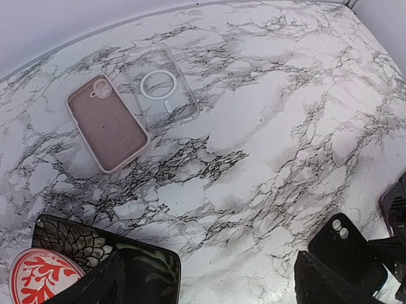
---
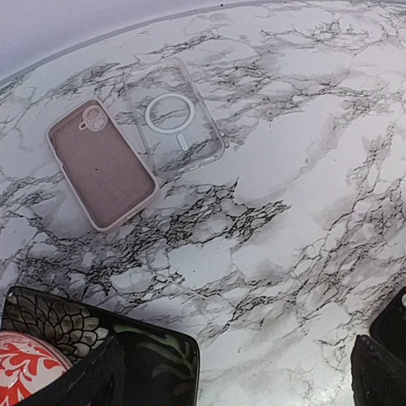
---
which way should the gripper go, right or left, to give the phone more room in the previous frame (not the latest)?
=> Right
